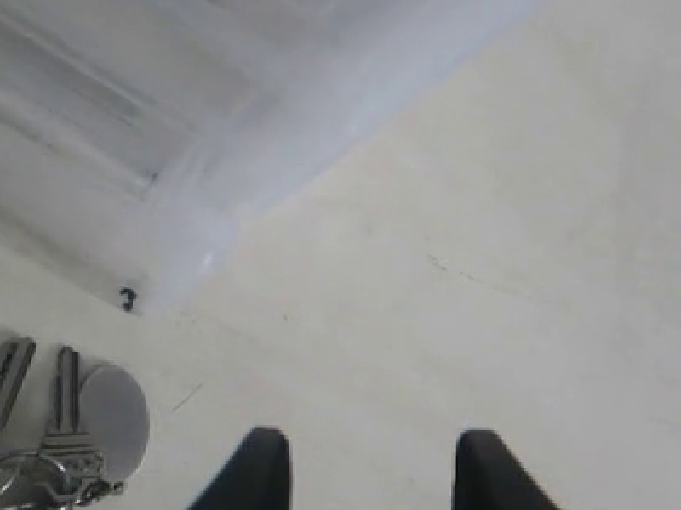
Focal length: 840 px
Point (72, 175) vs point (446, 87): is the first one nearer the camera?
Yes

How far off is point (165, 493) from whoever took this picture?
11.8 inches

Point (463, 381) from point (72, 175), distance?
7.2 inches

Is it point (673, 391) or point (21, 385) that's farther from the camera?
Point (673, 391)

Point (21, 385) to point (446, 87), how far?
9.2 inches

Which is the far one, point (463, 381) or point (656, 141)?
Point (656, 141)

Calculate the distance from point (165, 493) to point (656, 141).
12.9 inches

